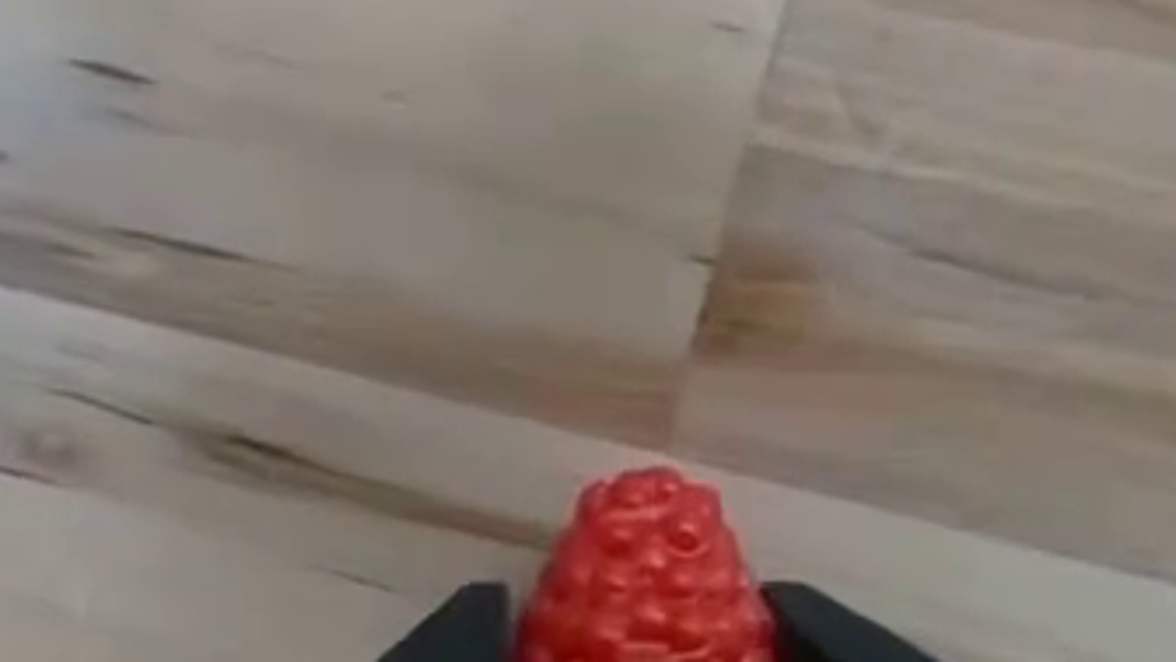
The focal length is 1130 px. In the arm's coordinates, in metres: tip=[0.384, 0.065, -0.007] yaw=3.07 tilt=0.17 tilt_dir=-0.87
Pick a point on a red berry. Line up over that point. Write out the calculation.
Red berry: pixel (638, 635)
Going straight down, the gripper lands at: (656, 626)
Offset right in the picture ~ -0.001 m
Offset up in the picture ~ 0.007 m
Picture right, in the arm's axes = (cos(yaw), sin(yaw)) = (cos(3.07), sin(3.07)) = (-0.997, 0.072)
Picture up, in the arm's axes = (-sin(yaw), cos(yaw)) = (-0.072, -0.997)
Move = offset right * picture right + offset up * picture up = -0.001 * (-0.997, 0.072) + 0.007 * (-0.072, -0.997) = (0.000, -0.007) m
New position = tip + move = (0.384, 0.065) + (0.000, -0.007) = (0.384, 0.058) m
Length of the move = sqrt(0.000**2 + (-0.007)**2) = 0.007 m
Lined up before the move (within 0.02 m)? 0.007 < 0.02, so yes
